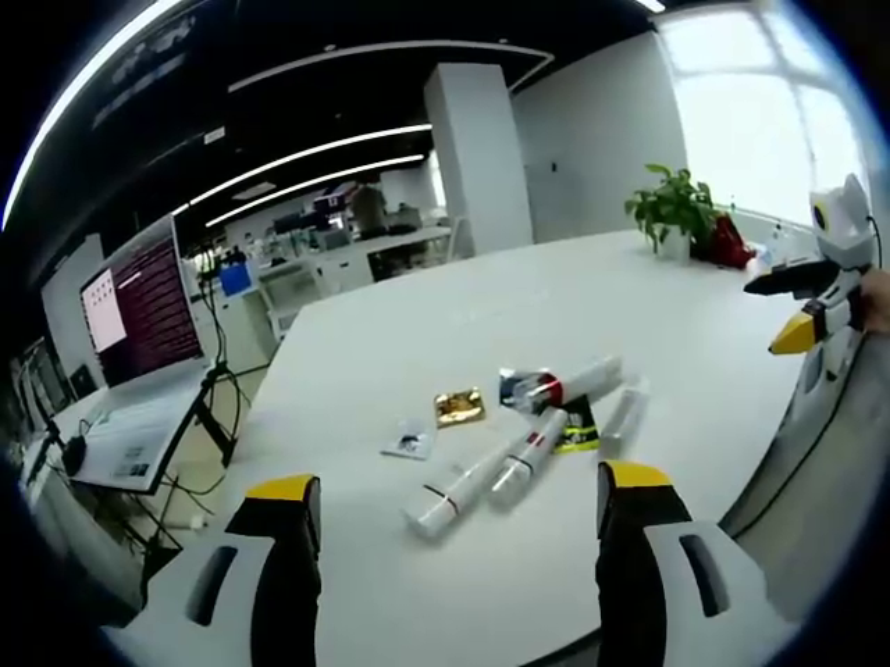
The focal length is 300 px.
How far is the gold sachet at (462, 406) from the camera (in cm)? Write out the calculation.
Physical size: about 6.6 cm
Edges: (435, 412), (483, 402)
Size in the image = sqrt((483 - 435)^2 + (412 - 402)^2) = 49 px
Distance = focal length * physical size / size in the image = 300 * 6.6 / 49 = 40.4 cm
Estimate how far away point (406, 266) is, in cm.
324.1
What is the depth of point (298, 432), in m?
0.390
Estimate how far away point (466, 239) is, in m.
2.966
